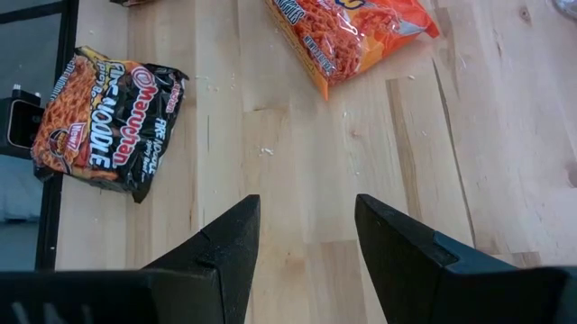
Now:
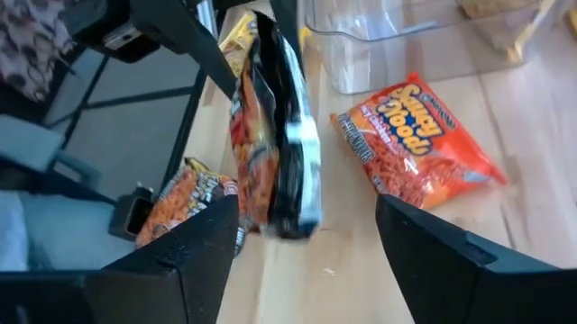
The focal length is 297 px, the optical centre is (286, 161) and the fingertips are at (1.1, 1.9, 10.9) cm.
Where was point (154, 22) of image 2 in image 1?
out of view
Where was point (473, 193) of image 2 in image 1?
[407, 49]
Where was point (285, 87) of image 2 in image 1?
out of view
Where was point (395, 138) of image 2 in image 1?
out of view
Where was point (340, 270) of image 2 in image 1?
[279, 148]
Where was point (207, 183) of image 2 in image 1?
[110, 74]
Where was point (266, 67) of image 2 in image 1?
out of view
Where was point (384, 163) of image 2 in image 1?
[316, 21]
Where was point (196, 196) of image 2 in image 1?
[100, 91]
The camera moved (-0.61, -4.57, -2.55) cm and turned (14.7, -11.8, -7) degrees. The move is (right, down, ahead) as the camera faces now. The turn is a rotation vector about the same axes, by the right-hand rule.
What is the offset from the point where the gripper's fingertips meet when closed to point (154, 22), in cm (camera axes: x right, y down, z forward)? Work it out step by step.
Same point in image 1: out of view, so can't triangulate
Depth: about 16.3 cm
Right of the camera = (x - centre x) * depth / focal length = (154 - 286) * 16.3 / 297 = -7.2 cm
Down from the camera = (y - centre y) * depth / focal length = (22 - 161) * 16.3 / 297 = -7.6 cm
Offset = (right, down, depth) - fingertips = (-7.2, -7.6, 16.3) - (1.1, 1.9, 10.9) = (-8.3, -9.5, 5.4) cm
Between the fingers? no
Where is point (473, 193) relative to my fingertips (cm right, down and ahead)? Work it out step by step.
Same point in image 1: (407, 49)
Lens distortion: small
Without the rotation = (407, 49) rotated by (-14.7, 11.8, 7) degrees = (486, 142)
Parallax in y = 142 - 193 = -51 px
Pixels from centre = 142 - 161 = -19 px
Depth = (focal length * move down - pixels from centre * move ahead) / parallax = (297 * (-4.57) - (-19) * (-2.55)) / (-51) = (-1357.29 - 48.45) / (-51) = -1405.74 / (-51) = 27.6 cm
Right of the camera: about 17.7 cm
Down from the camera: about 3.1 cm
Offset = (right, down, depth) - fingertips = (17.7, 3.1, 27.6) - (1.1, 1.9, 10.9) = (16.6, 1.2, 16.7) cm
Between the fingers? no
